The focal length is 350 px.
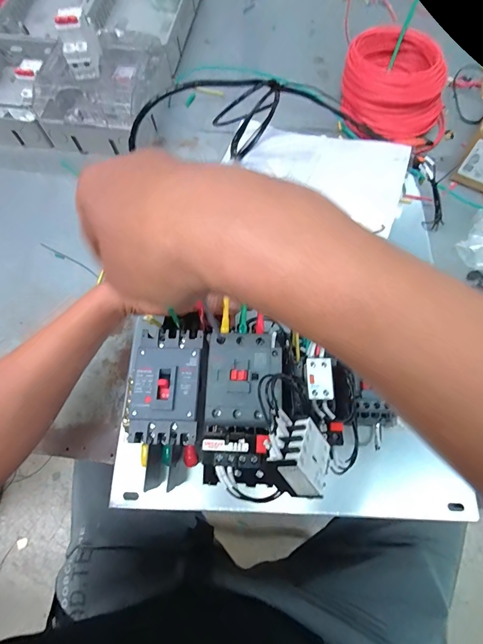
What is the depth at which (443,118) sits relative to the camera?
60.3 centimetres

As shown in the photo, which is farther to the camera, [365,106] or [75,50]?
[365,106]

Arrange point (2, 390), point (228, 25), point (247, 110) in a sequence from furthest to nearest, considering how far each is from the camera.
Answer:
point (228, 25)
point (247, 110)
point (2, 390)

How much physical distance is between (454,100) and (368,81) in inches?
7.06

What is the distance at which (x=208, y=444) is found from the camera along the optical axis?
308 millimetres

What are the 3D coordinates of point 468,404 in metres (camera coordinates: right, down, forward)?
(0.072, 0.026, 0.110)

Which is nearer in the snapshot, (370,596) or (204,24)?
(370,596)

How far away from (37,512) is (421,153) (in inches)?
49.46

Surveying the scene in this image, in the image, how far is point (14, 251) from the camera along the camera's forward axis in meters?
0.557

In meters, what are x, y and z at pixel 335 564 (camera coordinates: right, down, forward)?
(0.126, 0.324, 0.461)

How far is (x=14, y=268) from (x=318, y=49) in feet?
2.330

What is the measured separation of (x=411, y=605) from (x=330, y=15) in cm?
103.1

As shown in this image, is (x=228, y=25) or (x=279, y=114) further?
(x=228, y=25)

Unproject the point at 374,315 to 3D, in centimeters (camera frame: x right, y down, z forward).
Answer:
(4.2, -0.2, 11.0)

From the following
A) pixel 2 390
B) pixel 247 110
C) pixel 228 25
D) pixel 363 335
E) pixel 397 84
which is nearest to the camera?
pixel 363 335

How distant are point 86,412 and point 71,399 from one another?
28mm

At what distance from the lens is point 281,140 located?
1.952 feet

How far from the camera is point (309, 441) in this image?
0.276m

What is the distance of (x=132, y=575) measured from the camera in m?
0.448

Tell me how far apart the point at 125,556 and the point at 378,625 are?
324 mm

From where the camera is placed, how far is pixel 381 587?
1.413 ft

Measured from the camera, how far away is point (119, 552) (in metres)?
0.458

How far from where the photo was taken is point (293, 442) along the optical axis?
273 millimetres
